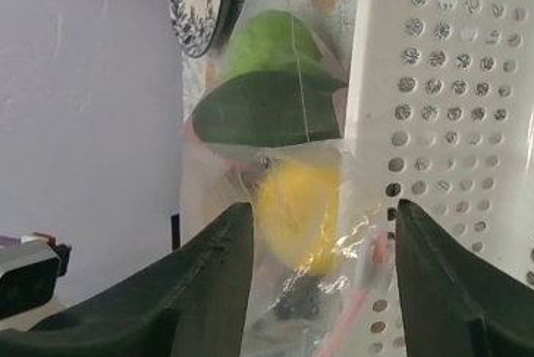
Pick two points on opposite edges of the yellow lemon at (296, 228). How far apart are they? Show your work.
Actual span ≈ 5.3 cm
Endpoints: (295, 268), (299, 161)
Span in the image = √((299 - 295)² + (268 - 161)²) = 107 px
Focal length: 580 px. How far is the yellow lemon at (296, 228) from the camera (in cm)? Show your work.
Depth = focal length × actual span / span in the image = 580 × 5.3 / 107 = 28.7 cm
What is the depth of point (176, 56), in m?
0.784
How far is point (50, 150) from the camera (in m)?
0.738
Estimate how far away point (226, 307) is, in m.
0.111
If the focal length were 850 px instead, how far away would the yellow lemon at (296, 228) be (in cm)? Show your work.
Depth = focal length × actual span / span in the image = 850 × 5.3 / 107 = 42.1 cm
